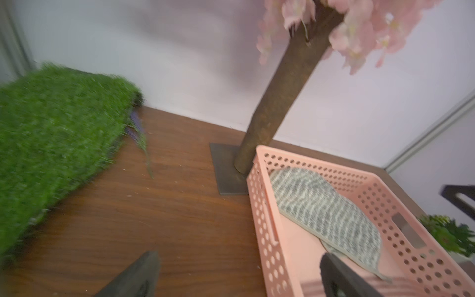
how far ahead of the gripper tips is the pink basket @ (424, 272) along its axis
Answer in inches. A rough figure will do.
Around 5 inches to go.
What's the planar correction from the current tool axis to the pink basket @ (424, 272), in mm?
It's 357 millimeters right and 242 millimeters down.
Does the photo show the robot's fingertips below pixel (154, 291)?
No.
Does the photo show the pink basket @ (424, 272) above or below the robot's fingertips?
In the photo, the pink basket @ (424, 272) is below the robot's fingertips.
